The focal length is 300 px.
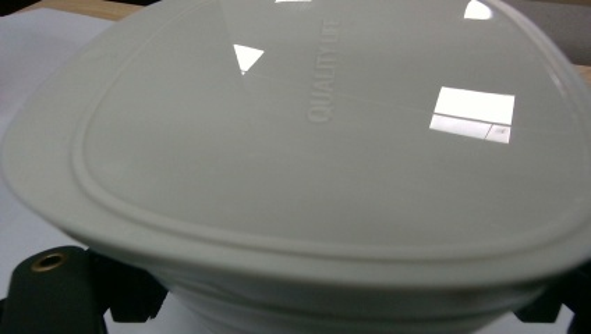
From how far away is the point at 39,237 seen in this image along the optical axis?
0.556ft

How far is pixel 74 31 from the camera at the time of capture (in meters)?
0.354

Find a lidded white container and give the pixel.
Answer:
(307, 160)

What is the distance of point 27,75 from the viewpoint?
0.287 meters

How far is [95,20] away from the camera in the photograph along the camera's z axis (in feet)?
1.249

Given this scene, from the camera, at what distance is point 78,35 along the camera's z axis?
34.8cm
